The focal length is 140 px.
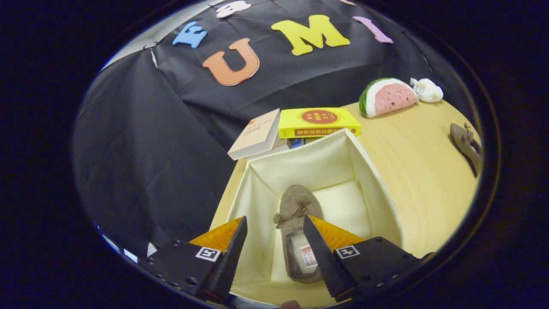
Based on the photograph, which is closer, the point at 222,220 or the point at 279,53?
the point at 222,220

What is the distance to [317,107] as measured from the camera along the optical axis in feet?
2.34

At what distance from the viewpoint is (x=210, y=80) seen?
0.64 m

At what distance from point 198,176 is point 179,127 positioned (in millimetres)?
374

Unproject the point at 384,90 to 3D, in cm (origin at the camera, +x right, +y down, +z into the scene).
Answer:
(39.9, -28.6, 33.8)

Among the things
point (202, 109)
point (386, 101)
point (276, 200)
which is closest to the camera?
point (276, 200)

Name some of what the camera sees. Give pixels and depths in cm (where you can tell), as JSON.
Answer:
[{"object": "open cream fabric storage box", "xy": [364, 171], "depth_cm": 16.7}, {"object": "fuzzy brown slipper-like shoe", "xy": [297, 214]}, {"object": "pale wooden table", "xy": [420, 180]}]

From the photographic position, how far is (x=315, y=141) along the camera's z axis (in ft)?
0.73

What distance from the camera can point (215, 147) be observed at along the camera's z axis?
0.87 metres

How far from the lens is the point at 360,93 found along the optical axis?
61.0cm

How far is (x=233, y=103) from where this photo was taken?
0.73m

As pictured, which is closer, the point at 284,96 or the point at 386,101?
the point at 386,101

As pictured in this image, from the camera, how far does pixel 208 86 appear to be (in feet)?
2.16

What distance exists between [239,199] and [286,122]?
33.1 cm

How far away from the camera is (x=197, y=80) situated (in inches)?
24.52

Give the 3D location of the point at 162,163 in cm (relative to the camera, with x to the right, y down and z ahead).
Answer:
(-66.7, 4.5, 58.3)

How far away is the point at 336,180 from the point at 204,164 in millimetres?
793

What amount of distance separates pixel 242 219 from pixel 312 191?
20.7 centimetres
